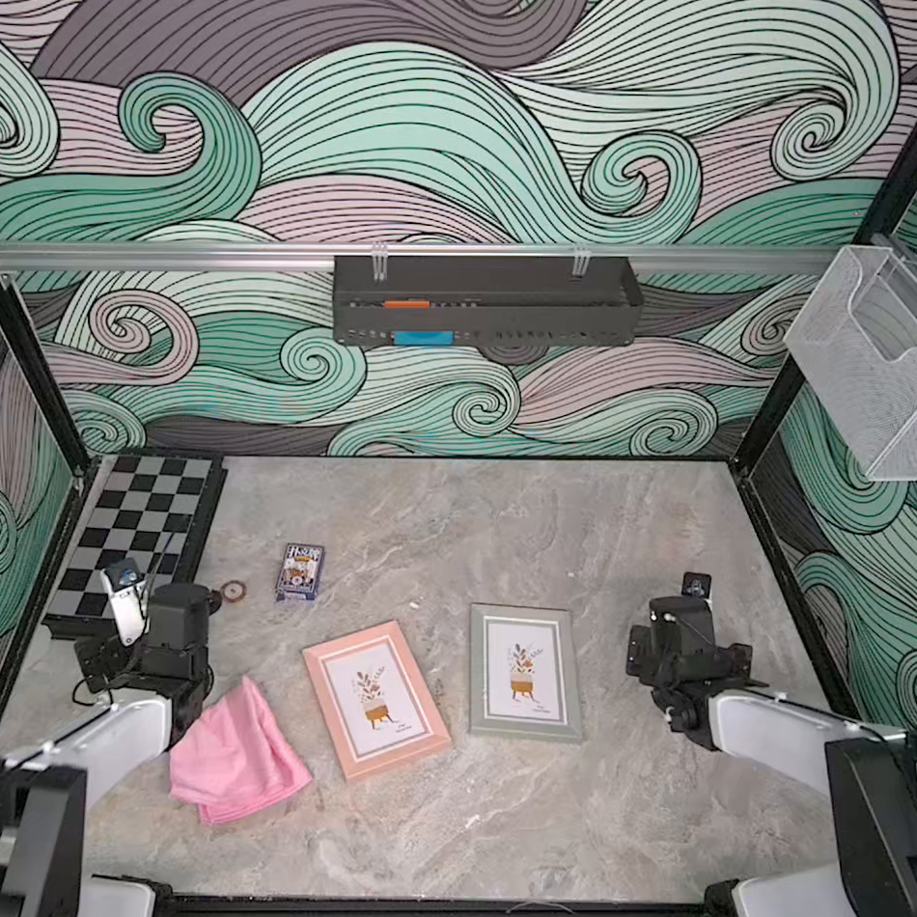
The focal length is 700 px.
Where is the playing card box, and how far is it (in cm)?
(298, 580), 105.1 cm
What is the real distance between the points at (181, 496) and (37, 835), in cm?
75.1
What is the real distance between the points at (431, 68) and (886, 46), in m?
0.511
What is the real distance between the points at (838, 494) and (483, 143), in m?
0.720
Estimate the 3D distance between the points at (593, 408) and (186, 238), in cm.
70.5
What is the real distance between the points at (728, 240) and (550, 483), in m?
0.445
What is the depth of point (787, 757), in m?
0.566
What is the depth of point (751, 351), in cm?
111.4
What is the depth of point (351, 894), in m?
0.801
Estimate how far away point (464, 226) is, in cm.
96.0
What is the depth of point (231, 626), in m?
1.026
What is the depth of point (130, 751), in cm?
58.1
